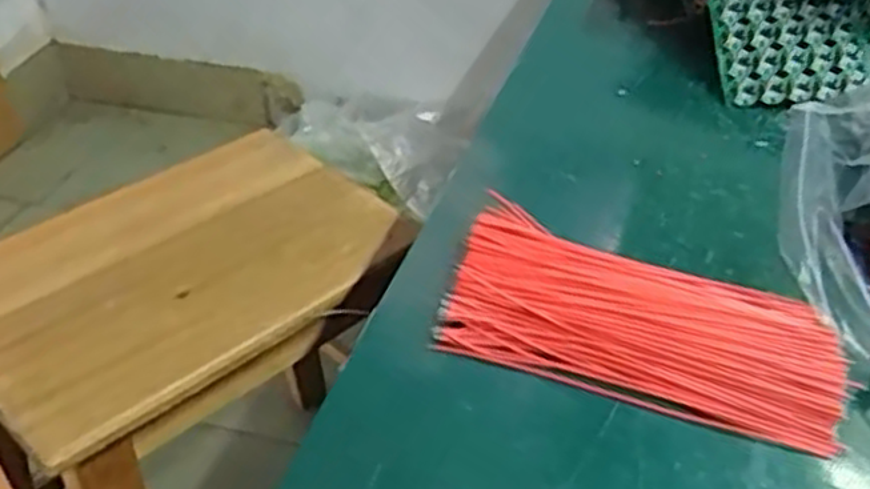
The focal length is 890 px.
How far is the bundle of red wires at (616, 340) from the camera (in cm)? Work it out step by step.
Edges: (456, 268), (848, 379)
Physical size ≈ 18.8 cm
Size in the image = √((848 - 456)² + (379 - 268)²) = 407 px
Depth = focal length · physical size / size in the image = 890 · 18.8 / 407 = 41.1 cm
